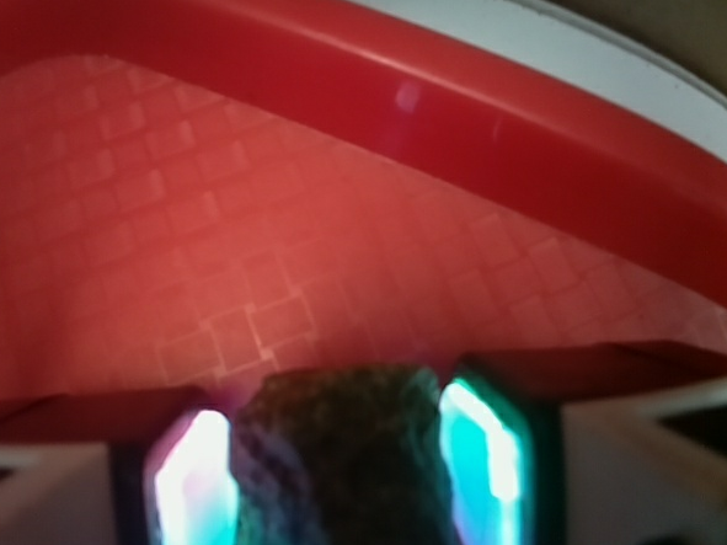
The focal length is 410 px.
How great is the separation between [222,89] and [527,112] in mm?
59

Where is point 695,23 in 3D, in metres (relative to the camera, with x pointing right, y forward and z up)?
(0.080, 0.090, 0.060)

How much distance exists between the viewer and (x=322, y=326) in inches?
2.96

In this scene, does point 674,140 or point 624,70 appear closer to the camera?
point 674,140

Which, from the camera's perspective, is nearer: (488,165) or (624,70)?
(488,165)

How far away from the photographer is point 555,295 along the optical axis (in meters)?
0.082

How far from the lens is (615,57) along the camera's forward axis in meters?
0.100

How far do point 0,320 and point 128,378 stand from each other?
2.8 cm

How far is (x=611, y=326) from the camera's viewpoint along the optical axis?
82 mm

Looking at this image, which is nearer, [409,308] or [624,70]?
[409,308]

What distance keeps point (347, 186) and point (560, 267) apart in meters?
0.046

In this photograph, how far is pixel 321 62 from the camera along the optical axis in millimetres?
70

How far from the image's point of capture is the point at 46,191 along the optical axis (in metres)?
0.074

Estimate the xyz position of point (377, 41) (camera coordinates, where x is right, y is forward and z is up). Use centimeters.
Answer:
(0.2, 6.6, 3.8)

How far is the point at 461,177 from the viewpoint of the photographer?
0.081 meters

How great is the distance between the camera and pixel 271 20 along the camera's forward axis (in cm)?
6.7

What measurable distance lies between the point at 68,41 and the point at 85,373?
7.1cm

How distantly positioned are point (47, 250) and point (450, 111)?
79 millimetres

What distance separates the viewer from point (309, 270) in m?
0.077

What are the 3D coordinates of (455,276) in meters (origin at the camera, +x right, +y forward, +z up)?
(0.018, 0.080, -0.001)

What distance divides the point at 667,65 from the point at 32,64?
0.154 metres
